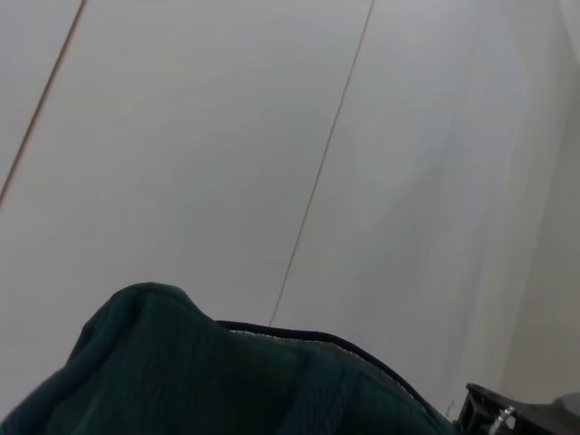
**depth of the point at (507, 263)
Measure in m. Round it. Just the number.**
1.45

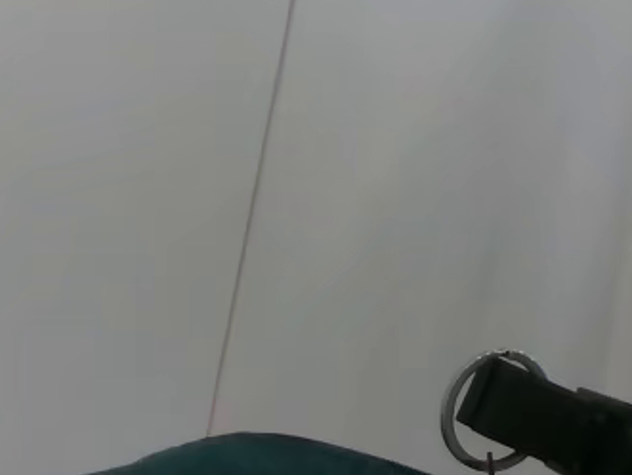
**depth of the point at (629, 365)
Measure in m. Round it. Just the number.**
1.33

